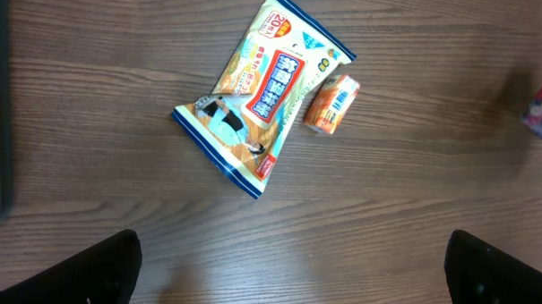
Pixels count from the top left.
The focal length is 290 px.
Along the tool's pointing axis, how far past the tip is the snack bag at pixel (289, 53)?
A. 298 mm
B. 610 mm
A.
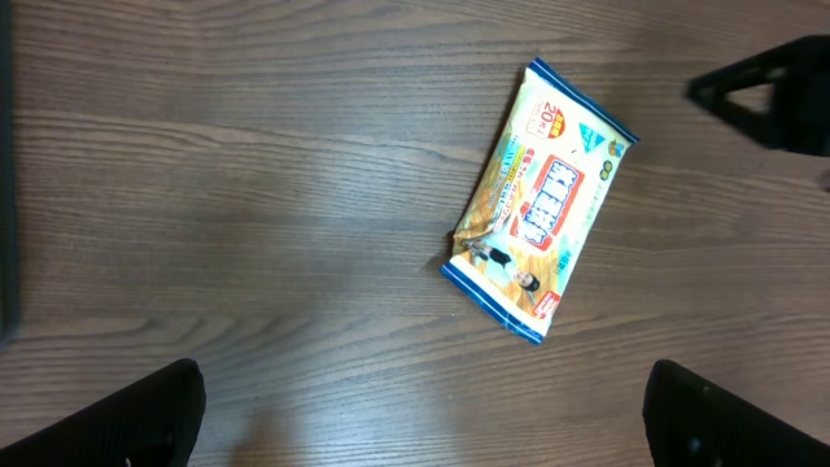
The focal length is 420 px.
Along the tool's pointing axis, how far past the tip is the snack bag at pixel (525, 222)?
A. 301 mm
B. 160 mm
A.
